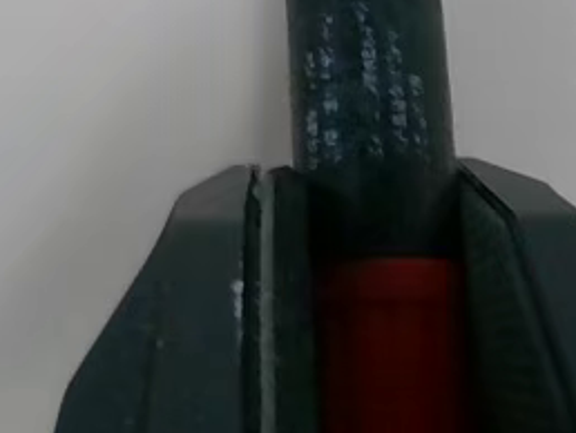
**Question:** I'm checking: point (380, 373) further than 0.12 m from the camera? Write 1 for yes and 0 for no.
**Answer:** 0

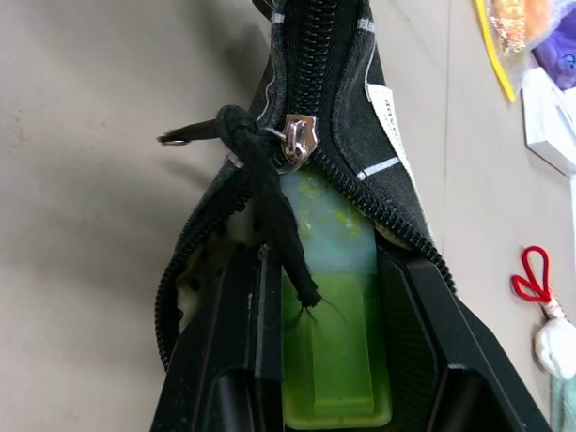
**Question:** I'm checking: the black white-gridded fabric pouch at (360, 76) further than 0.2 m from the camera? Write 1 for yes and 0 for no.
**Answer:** 0

